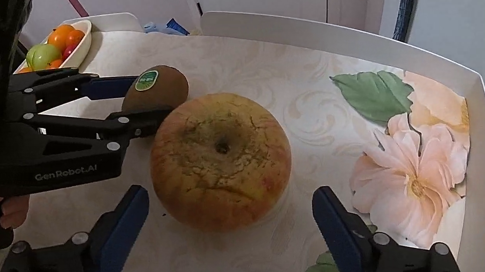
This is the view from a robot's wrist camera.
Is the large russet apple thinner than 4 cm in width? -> Nope
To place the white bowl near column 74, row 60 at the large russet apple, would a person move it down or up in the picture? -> Down
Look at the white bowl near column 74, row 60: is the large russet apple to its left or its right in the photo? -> Right
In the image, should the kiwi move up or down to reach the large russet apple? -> Down
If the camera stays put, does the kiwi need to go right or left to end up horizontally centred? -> Right
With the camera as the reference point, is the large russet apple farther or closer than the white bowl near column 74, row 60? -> Closer
